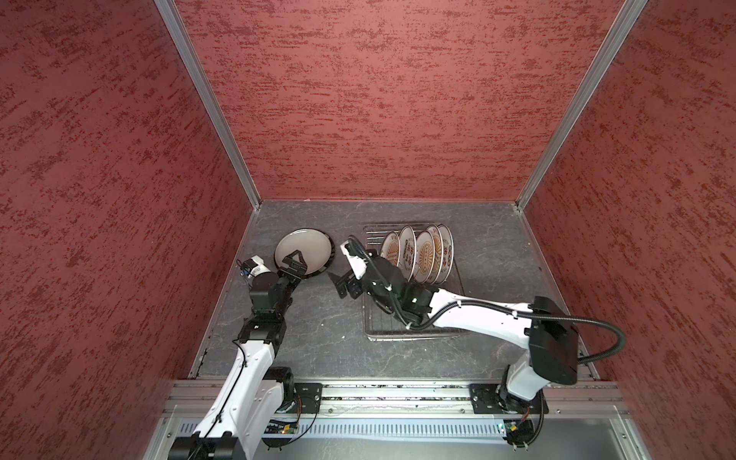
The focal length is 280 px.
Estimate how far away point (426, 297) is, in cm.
57.1
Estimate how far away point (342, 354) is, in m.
0.83
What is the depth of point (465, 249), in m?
1.09
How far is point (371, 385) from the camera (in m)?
0.79
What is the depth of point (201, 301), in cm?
88.9
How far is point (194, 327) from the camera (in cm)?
85.0
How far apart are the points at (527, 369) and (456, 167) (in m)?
0.81
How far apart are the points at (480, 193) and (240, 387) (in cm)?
113.4
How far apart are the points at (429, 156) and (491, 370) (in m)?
0.77
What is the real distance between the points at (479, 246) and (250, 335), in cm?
87.7
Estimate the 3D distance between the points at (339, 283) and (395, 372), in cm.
34.9
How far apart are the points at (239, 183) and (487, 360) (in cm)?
112.6
